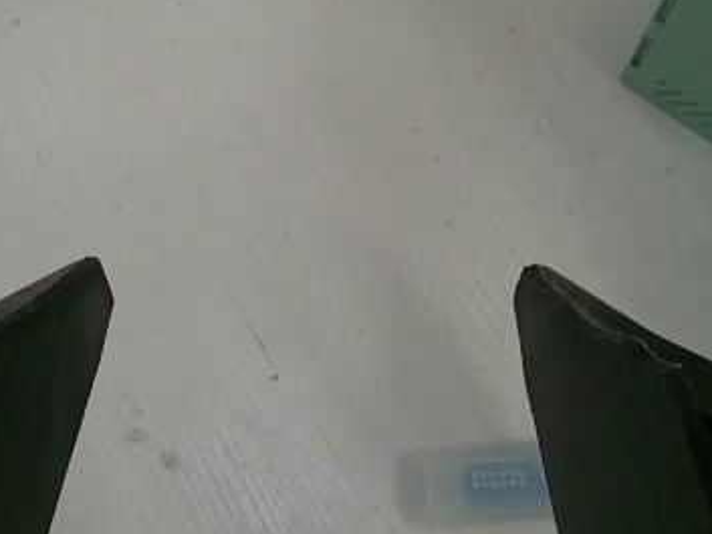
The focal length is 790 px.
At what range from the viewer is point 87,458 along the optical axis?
292 millimetres

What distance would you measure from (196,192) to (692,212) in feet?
0.592

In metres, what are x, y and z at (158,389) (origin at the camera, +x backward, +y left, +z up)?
(-0.292, 0.072, -0.044)

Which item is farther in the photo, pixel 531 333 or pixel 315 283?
pixel 315 283

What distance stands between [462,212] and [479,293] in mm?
30

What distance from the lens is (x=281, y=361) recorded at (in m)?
0.287

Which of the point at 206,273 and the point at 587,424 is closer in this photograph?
the point at 587,424

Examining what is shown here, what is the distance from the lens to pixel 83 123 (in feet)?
1.017

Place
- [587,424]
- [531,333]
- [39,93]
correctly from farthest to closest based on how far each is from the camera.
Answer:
[39,93] → [531,333] → [587,424]

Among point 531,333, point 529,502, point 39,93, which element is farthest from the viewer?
point 39,93

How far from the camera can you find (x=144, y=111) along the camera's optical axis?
0.307 m

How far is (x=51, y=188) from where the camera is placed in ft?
1.011

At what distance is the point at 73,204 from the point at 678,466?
269 millimetres

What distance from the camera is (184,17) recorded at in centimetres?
31.1

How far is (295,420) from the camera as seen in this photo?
284 mm

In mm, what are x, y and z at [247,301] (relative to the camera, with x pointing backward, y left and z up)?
(-292, 40, -12)

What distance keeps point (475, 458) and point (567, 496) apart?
0.153m

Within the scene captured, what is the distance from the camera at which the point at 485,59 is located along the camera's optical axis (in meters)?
0.293

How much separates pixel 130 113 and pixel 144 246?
54 mm

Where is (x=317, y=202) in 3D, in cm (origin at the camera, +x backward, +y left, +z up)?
(-29.4, 1.4, 2.4)

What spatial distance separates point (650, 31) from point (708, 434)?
195mm

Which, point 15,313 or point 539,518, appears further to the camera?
point 539,518

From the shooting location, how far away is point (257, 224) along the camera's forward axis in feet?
0.969
